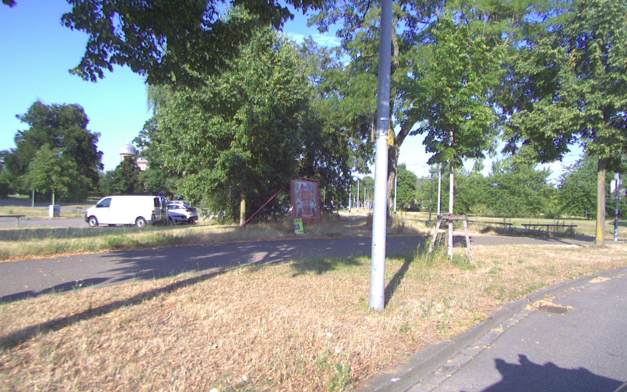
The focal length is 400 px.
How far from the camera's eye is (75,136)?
6426 cm

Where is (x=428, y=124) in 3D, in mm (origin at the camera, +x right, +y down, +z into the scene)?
(2713, -1638, 9593)

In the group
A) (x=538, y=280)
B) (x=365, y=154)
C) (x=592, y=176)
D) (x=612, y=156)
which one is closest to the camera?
(x=538, y=280)

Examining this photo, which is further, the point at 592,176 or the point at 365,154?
the point at 592,176

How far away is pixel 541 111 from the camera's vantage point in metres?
18.0

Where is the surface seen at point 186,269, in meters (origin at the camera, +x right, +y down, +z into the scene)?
(-2.53, 1.41, 7.77)

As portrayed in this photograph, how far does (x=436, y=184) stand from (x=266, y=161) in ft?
177

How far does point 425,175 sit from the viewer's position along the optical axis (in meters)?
69.1

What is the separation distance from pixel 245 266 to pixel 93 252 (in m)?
4.10

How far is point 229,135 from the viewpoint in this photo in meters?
17.5

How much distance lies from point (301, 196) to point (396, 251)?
6289 mm

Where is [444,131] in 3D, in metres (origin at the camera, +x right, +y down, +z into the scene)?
(2.94, -1.39, 9.12)

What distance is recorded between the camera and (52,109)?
6385 centimetres

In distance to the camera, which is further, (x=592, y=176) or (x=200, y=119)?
(x=592, y=176)

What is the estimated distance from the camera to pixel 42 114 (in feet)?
207

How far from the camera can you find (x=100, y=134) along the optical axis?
68.9 metres

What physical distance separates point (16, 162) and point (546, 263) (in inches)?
2970

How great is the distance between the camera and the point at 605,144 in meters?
13.9

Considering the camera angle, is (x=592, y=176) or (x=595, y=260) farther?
(x=592, y=176)

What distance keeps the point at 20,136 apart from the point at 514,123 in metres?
72.5

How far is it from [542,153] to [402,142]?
816 cm

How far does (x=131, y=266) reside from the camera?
776 cm

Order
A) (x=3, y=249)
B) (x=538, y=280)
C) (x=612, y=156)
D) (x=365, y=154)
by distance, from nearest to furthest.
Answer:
(x=538, y=280) → (x=3, y=249) → (x=612, y=156) → (x=365, y=154)
